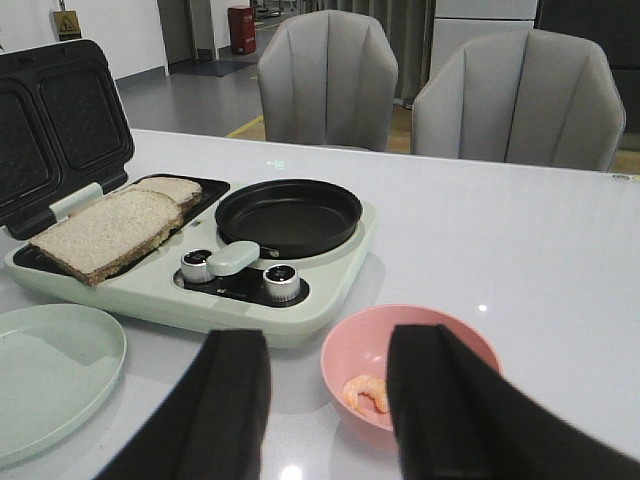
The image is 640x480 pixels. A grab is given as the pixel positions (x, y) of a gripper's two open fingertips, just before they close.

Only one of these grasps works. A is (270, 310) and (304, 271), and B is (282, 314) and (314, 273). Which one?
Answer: A

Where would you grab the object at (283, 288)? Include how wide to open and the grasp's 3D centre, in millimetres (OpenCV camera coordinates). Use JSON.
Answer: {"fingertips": [[262, 312], [300, 267]], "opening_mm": 75, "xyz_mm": [-31, 53, 440]}

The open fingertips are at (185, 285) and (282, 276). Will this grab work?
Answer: Yes

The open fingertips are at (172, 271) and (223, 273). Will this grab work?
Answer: No

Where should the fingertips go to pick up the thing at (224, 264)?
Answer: [[210, 277], [262, 280]]

